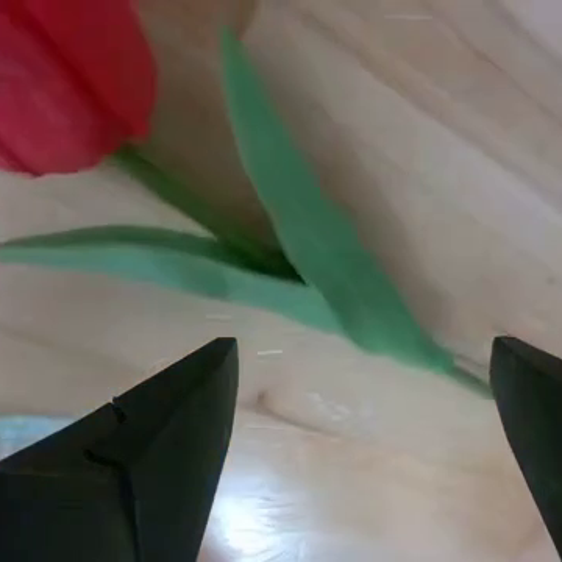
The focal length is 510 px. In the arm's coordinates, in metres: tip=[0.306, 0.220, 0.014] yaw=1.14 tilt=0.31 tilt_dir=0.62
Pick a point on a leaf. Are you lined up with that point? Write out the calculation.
Leaf: at (178, 259)
Spot straight below the gripper: (351, 315)
Error right in the picture ≈ -0.038 m
Error up in the picture ≈ 0.019 m
Picture right, in the arm's axes = (cos(yaw), sin(yaw)) = (cos(1.14), sin(1.14)) = (0.418, 0.909)
Picture up, in the arm's axes = (-sin(yaw), cos(yaw)) = (-0.909, 0.418)
Move = error right × picture right + error up × picture up = -0.038 × (0.418, 0.909) + 0.019 × (-0.909, 0.418) = (-0.033, -0.027) m
New position = tip + move = (0.306, 0.220) + (-0.033, -0.027) = (0.273, 0.193) m
Distance to move = √((-0.033)² + (-0.027)²) = 0.043 m
Lined up (within 0.02 m)? 0.043 ≥ 0.02, so no
